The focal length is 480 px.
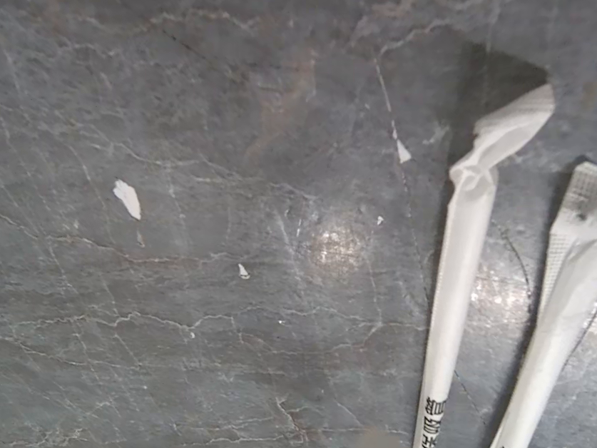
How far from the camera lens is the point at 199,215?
123mm

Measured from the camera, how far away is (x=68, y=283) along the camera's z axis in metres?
0.15

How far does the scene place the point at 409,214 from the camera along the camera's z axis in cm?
10.7

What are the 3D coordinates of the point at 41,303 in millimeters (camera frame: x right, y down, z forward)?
(-82, 24, 159)

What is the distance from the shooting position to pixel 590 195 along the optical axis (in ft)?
0.30

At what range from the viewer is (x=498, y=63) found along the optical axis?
0.287 ft

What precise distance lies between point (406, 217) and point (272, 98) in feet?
0.12

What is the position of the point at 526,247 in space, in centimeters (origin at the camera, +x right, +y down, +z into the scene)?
(5.1, 0.5, 10.3)

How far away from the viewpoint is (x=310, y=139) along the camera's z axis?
0.10m

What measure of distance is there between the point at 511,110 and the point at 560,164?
0.060 ft

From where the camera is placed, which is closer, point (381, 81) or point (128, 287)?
point (381, 81)

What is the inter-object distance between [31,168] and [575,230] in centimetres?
13.1

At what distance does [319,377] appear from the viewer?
0.466ft

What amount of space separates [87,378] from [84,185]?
7.8cm

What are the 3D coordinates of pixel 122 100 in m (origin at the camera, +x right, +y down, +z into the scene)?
(-0.039, -0.025, 0.113)

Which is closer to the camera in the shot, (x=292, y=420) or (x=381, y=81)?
(x=381, y=81)

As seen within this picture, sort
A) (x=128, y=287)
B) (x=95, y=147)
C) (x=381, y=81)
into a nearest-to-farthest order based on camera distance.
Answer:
1. (x=381, y=81)
2. (x=95, y=147)
3. (x=128, y=287)

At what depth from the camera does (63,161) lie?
0.13 meters

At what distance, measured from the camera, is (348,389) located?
0.14m

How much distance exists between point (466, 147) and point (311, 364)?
0.07 m

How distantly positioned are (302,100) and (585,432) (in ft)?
0.37

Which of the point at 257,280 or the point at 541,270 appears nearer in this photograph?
the point at 541,270

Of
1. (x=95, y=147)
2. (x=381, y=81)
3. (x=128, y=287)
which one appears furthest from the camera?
(x=128, y=287)
